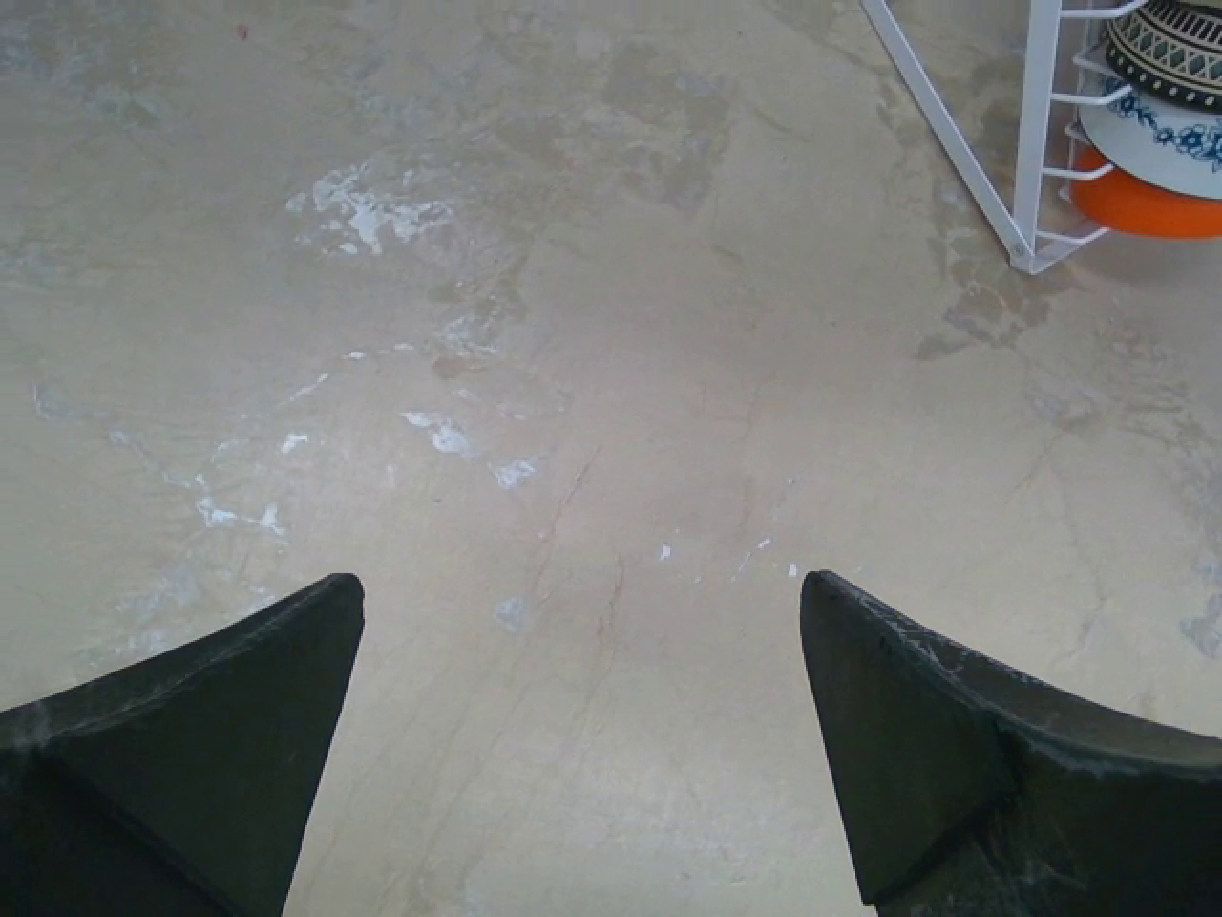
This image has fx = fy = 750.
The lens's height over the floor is 378 millimetres.
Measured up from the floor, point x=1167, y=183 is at 87 millimetres.
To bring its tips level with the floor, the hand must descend 230 millimetres.
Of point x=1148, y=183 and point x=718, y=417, point x=1148, y=183 is higher.
